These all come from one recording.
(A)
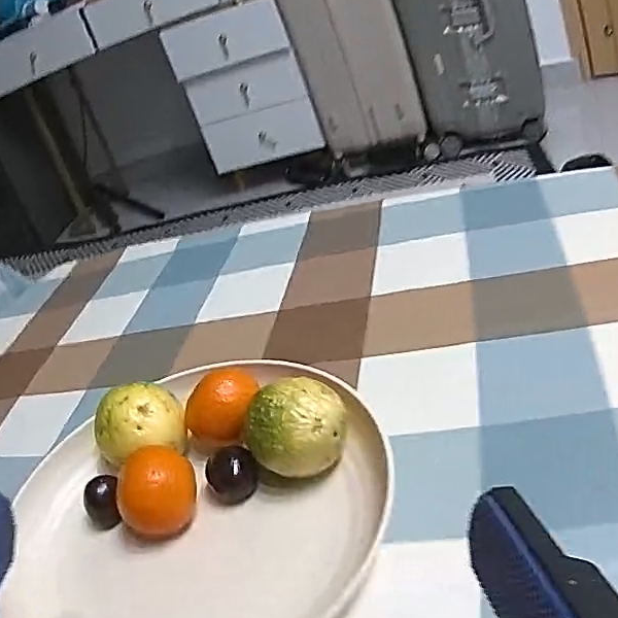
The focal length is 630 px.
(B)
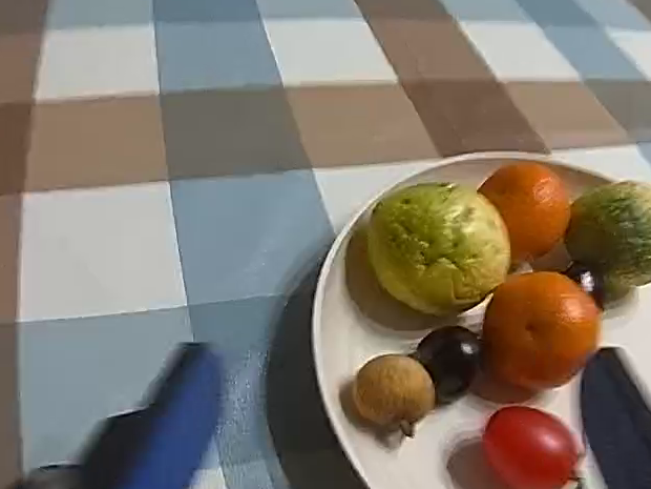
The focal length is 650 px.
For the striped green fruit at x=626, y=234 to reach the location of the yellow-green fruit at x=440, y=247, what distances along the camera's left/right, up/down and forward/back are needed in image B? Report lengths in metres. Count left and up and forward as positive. 0.077, -0.001, -0.032
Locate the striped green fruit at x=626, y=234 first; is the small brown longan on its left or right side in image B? left
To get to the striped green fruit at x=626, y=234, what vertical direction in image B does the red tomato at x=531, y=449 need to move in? up
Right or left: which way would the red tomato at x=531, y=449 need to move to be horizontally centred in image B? left
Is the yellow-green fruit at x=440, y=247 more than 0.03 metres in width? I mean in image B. Yes.
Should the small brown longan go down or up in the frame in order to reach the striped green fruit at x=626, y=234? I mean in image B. up
